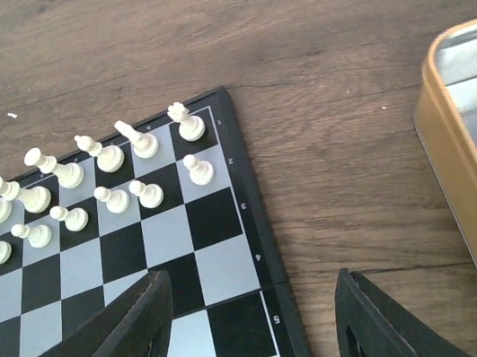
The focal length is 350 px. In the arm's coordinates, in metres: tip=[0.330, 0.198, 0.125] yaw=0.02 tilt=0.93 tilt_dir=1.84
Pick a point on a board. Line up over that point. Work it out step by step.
Board: at (237, 331)
Going straight down, the gripper lands at: (316, 315)
Error right in the image ≈ -0.039 m
Error up in the image ≈ -0.008 m
Image right, in the arm's axes = (cos(yaw), sin(yaw)) = (cos(0.02), sin(0.02)) = (1.000, 0.020)
Image up, in the arm's axes = (-sin(yaw), cos(yaw)) = (-0.020, 1.000)
Move = error right × image right + error up × image up = -0.039 × (1.000, 0.020) + (-0.008) × (-0.020, 1.000) = (-0.039, -0.009) m
Goal = tip + move = (0.330, 0.198) + (-0.039, -0.009) = (0.291, 0.189) m
Length of the move = √((-0.039)² + (-0.009)²) = 0.040 m
Lined up before the move (within 0.02 m)? 0.040 ≥ 0.02, so no
